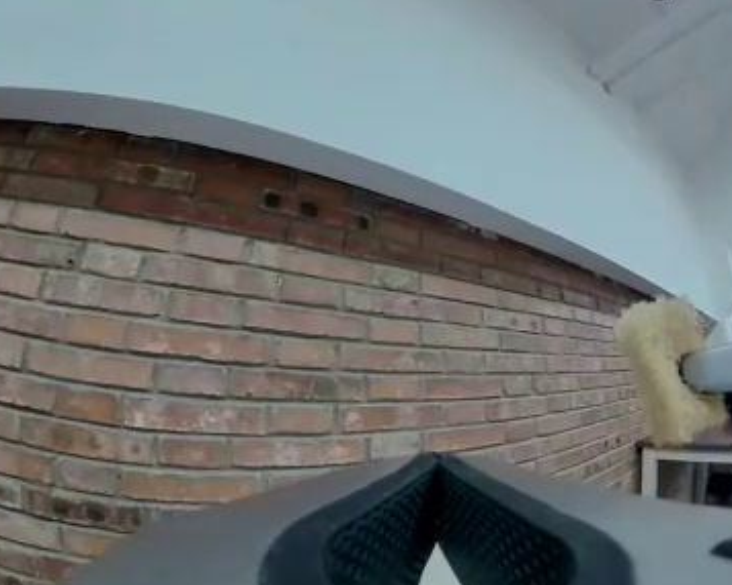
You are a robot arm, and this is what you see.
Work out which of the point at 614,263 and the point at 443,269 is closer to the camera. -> The point at 443,269.
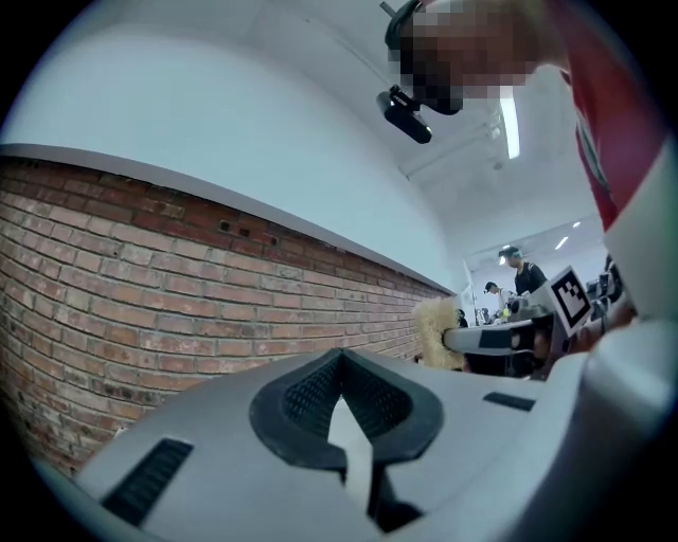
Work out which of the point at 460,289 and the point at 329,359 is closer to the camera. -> The point at 329,359.
